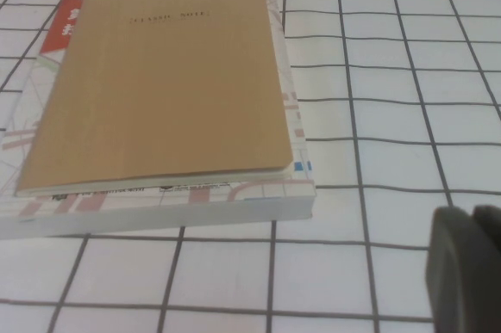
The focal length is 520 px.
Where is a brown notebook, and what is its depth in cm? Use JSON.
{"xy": [165, 99], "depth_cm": 31.4}
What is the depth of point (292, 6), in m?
0.45
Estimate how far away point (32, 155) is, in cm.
28.7
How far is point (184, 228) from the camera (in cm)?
27.5
